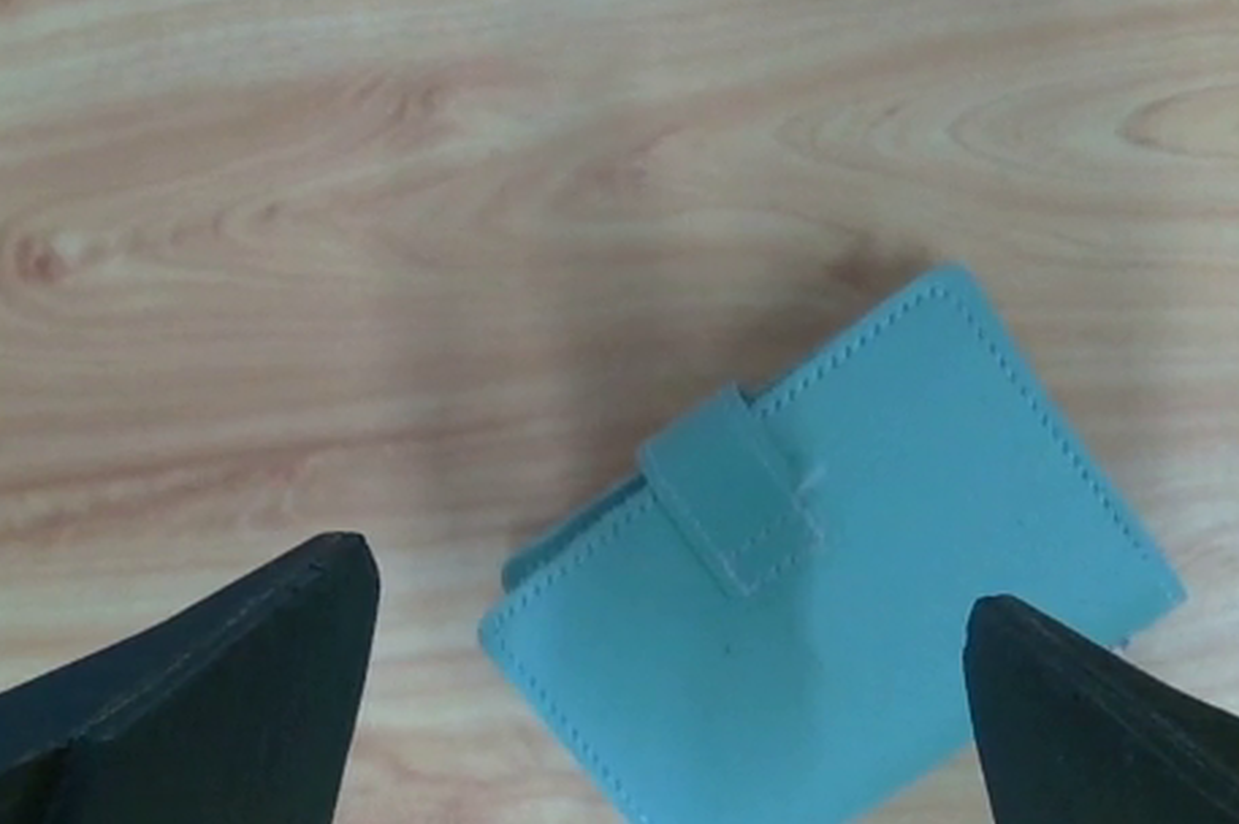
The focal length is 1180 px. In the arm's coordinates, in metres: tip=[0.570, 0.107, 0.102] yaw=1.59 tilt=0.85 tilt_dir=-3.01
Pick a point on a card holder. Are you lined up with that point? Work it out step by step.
Card holder: at (725, 622)
Where the gripper would land, going straight down: (689, 556)
Offset right in the picture ≈ 0.007 m
Offset up in the picture ≈ -0.011 m
Picture right, in the arm's axes = (cos(yaw), sin(yaw)) = (cos(1.59), sin(1.59)) = (-0.019, 1.000)
Picture up, in the arm's axes = (-sin(yaw), cos(yaw)) = (-1.000, -0.019)
Move = offset right × picture right + offset up × picture up = 0.007 × (-0.019, 1.000) + (-0.011) × (-1.000, -0.019) = (0.011, 0.007) m
Goal = tip + move = (0.570, 0.107) + (0.011, 0.007) = (0.581, 0.114) m
Distance to move = √(0.011² + 0.007²) = 0.013 m
Lined up (within 0.02 m)? 0.013 < 0.02, so yes
